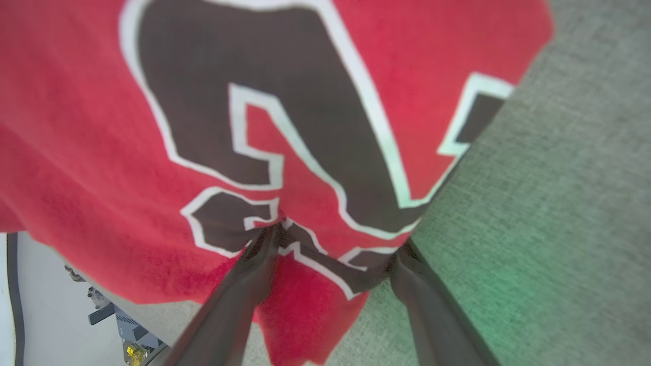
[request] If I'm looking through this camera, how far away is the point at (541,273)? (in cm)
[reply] About 7.3cm
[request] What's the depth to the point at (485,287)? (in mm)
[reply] About 79mm
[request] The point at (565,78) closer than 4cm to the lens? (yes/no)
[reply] No
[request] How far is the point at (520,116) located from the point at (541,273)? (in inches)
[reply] About 1.9in
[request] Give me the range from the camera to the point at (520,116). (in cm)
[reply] About 6.6cm
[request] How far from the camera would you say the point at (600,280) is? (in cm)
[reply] About 6.9cm
